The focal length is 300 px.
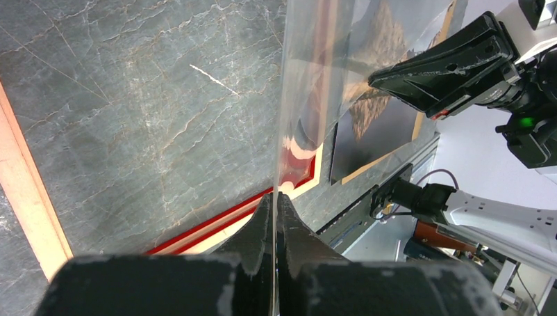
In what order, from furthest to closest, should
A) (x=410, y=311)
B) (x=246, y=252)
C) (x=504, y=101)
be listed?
(x=504, y=101)
(x=246, y=252)
(x=410, y=311)

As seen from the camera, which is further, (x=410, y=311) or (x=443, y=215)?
(x=443, y=215)

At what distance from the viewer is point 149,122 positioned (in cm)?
26.1

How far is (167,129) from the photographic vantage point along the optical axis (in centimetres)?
27.5

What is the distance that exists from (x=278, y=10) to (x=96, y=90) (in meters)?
0.20

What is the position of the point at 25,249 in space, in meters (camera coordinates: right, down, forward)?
(-0.191, 0.069, 0.226)

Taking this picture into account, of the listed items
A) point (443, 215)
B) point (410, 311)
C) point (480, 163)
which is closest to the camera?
point (410, 311)

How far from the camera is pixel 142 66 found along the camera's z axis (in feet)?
0.79

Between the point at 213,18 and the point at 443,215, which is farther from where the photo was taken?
the point at 443,215

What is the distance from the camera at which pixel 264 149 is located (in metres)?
0.38

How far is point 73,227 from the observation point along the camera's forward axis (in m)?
0.24

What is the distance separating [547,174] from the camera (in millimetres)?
383

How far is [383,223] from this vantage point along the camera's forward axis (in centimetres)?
79.5

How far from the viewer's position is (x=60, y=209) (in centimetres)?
23.3

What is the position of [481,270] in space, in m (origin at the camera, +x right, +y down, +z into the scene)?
(0.758, 0.419, 1.104)

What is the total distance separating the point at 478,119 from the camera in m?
0.84

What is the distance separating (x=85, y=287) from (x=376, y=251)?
0.91 metres

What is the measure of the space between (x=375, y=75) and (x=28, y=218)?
0.34m

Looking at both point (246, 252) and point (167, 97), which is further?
point (167, 97)

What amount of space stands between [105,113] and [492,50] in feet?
1.13

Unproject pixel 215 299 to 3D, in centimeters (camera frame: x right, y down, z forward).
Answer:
(-0.7, 1.5, 3.1)

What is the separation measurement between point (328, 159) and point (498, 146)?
631 mm

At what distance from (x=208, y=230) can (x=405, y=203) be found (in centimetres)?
54.3
